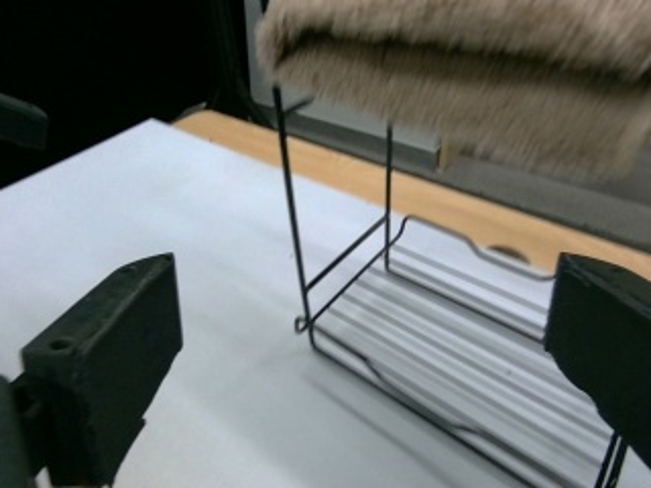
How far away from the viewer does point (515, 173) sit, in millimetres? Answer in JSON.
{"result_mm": 1610}
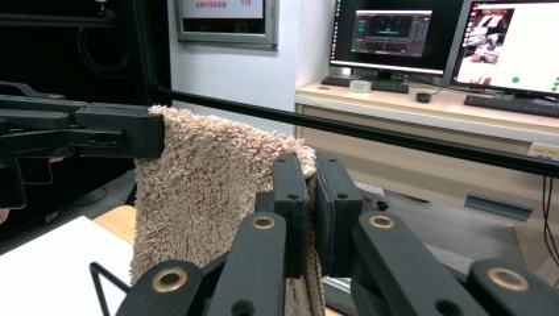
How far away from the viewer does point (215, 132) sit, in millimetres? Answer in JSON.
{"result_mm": 147}
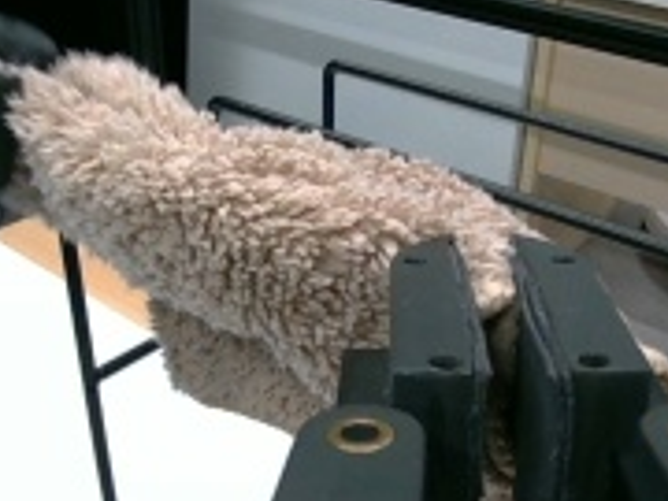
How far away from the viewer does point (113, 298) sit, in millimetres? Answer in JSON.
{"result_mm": 640}
